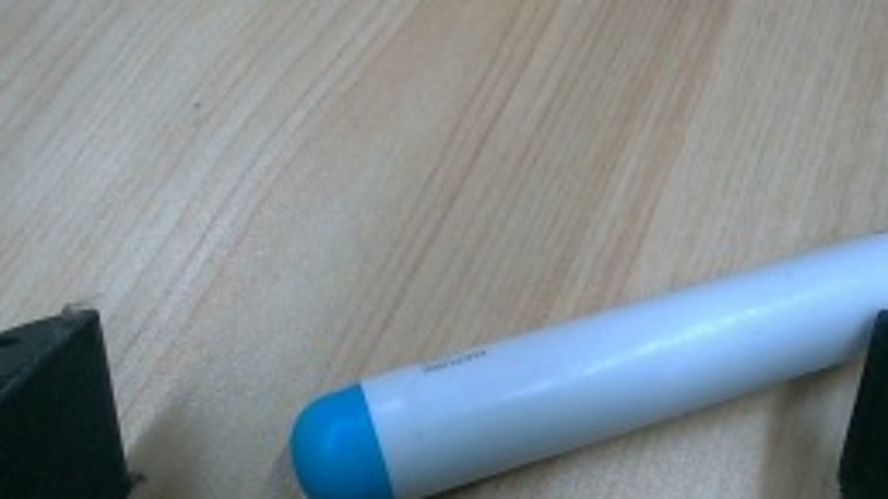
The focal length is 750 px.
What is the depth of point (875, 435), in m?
0.079
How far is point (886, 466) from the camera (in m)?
0.078
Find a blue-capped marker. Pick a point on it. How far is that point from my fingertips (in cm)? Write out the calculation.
Where the fingertips would meet: at (493, 374), depth ≈ 11.2 cm
Blue-capped marker: at (511, 404), depth ≈ 8.5 cm
Forward = object depth − fingertip depth = 8.5 − 11.2 = -2.7 cm
Right of the fingertips ≈ 0.0 cm
Down from the fingertips ≈ 0.3 cm
Distance = √(forward² + right² + down²) = √((-2.7)² + 0.0² + 0.3²) = 2.7 cm
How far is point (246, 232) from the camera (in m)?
0.109
